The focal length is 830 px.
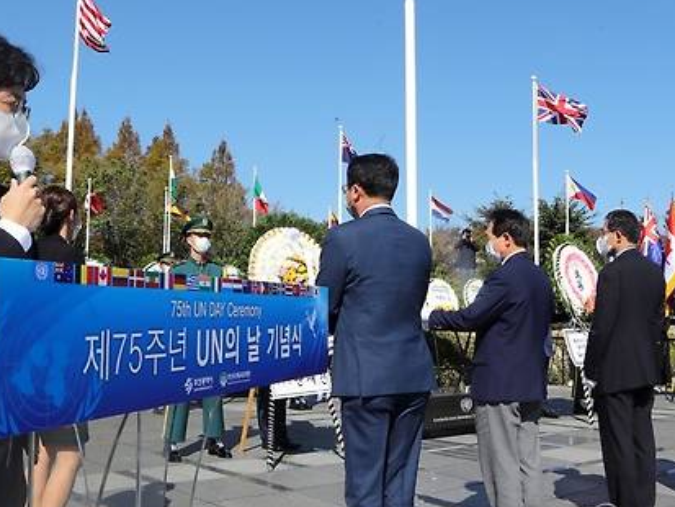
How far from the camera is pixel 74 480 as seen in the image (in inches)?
101

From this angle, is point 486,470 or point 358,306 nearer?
point 358,306

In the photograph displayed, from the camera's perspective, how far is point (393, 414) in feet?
13.6

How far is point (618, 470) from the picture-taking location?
5.45 metres

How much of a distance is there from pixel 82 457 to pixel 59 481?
0.29ft

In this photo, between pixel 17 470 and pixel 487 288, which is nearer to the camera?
pixel 17 470

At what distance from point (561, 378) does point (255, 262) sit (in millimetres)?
9107

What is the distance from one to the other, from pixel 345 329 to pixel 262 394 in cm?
432

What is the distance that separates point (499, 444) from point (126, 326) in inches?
131

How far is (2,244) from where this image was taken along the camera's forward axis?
2001mm

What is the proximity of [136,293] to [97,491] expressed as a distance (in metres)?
0.83

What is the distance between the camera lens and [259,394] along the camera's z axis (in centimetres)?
854

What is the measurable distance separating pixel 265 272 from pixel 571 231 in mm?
19808

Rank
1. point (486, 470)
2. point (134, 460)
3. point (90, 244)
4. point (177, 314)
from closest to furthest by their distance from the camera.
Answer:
point (177, 314), point (134, 460), point (486, 470), point (90, 244)

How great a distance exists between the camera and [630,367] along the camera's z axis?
5.46 meters

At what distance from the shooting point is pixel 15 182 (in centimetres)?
220

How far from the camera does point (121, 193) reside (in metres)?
45.6

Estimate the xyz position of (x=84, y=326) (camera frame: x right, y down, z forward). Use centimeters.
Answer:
(-56, 16, 191)

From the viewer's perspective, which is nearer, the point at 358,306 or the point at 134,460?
the point at 134,460

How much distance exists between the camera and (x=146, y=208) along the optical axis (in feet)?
150

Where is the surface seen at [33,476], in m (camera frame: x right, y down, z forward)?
(-0.77, 0.57, 2.22)

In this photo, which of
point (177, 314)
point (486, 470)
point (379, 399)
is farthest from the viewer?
point (486, 470)

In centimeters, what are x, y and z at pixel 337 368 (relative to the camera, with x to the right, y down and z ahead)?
(0, 57, 411)
